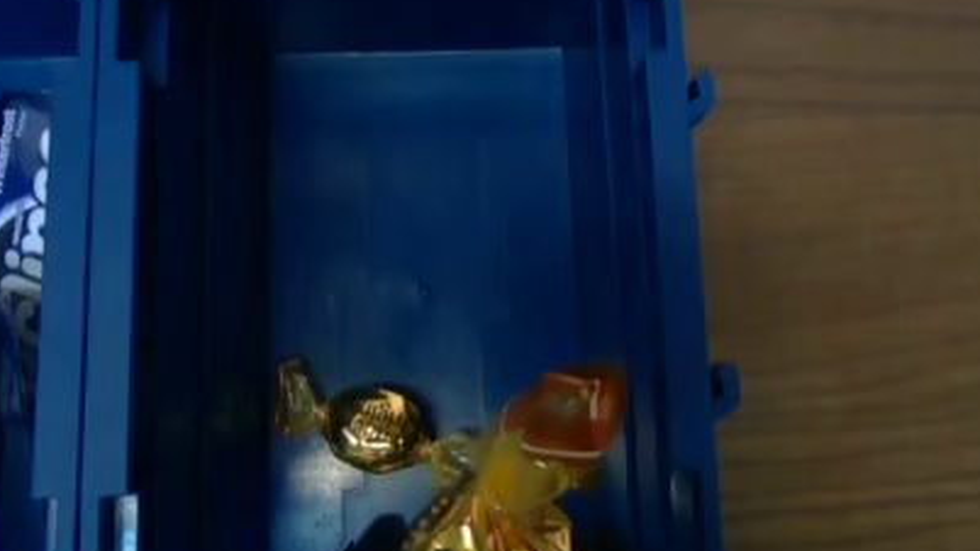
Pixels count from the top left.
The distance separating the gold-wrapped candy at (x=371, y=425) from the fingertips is 10 cm.
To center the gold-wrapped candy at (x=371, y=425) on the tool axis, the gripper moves 3 cm left and 5 cm down.
